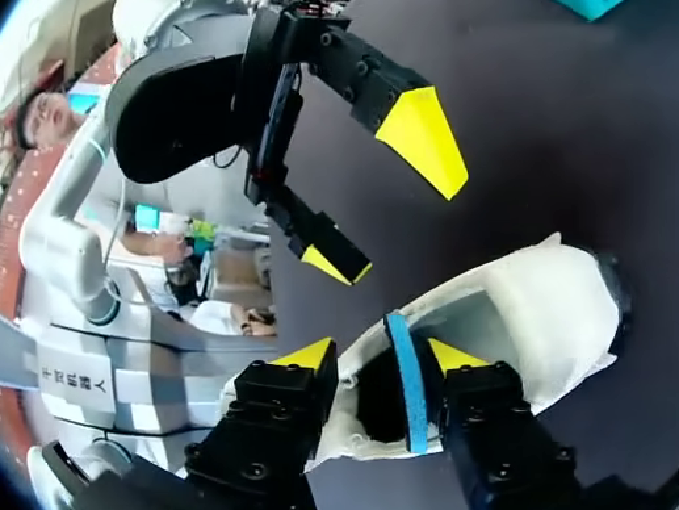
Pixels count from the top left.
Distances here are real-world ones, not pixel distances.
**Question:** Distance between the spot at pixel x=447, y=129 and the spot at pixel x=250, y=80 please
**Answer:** In the real scene, the spot at pixel x=447, y=129 and the spot at pixel x=250, y=80 are separated by 9.3 centimetres, point to point.

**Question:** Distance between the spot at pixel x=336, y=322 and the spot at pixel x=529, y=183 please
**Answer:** In the real scene, the spot at pixel x=336, y=322 and the spot at pixel x=529, y=183 are separated by 27.2 centimetres, point to point.

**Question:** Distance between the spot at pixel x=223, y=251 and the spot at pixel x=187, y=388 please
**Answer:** In the real scene, the spot at pixel x=223, y=251 and the spot at pixel x=187, y=388 are separated by 156.1 centimetres, point to point.

